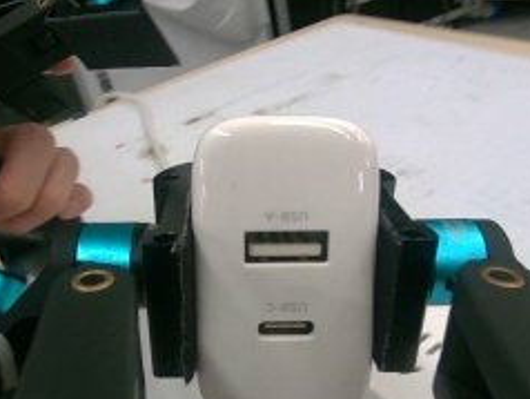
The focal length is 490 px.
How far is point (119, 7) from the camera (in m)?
0.146
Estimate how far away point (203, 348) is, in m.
0.096
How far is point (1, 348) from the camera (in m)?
0.070
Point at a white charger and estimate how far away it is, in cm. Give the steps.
Location: (286, 168)
Endpoints: (197, 268), (373, 268)
Span in the image = 373 − 197 = 176 px
Real span ≈ 3.4 cm
Depth = focal length × real span ÷ span in the image = 490 × 3.4 ÷ 176 = 9.5 cm
